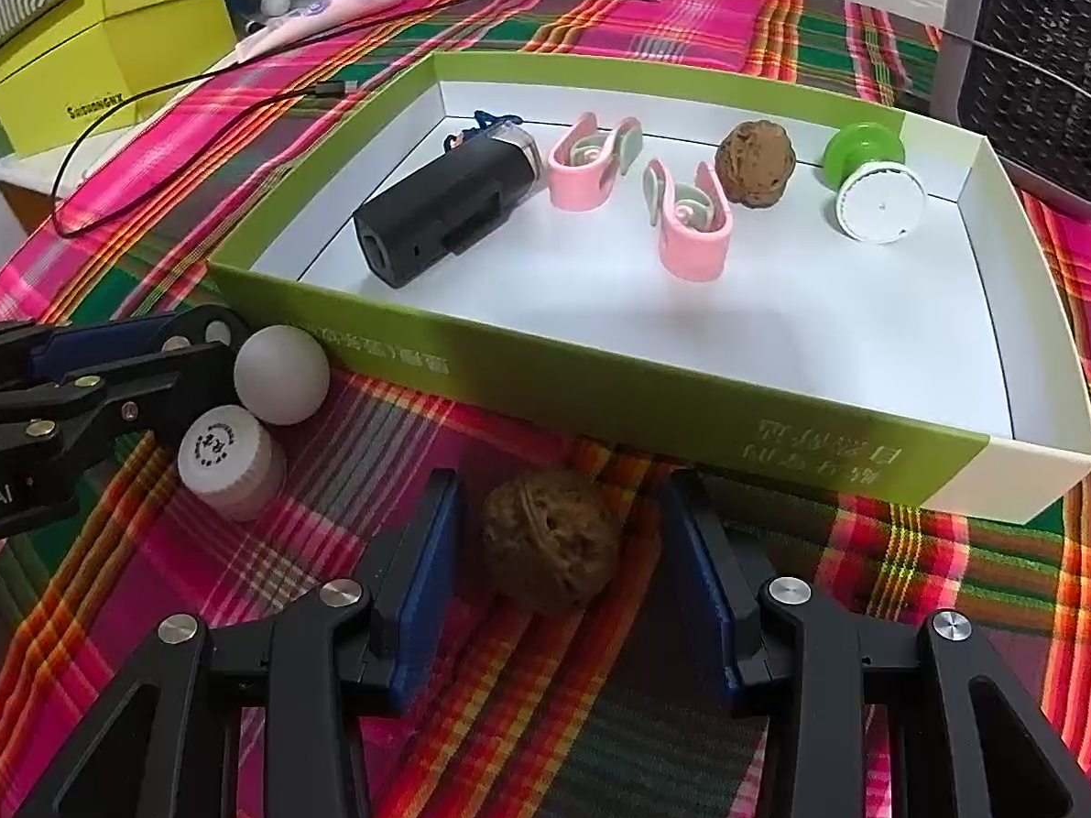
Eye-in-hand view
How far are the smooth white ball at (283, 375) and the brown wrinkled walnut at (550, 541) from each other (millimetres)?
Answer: 78 mm.
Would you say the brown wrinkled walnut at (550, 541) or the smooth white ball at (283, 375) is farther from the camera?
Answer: The smooth white ball.
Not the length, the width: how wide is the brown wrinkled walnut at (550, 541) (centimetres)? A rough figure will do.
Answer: 3 cm.
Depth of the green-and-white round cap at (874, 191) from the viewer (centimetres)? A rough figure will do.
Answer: 16 cm.
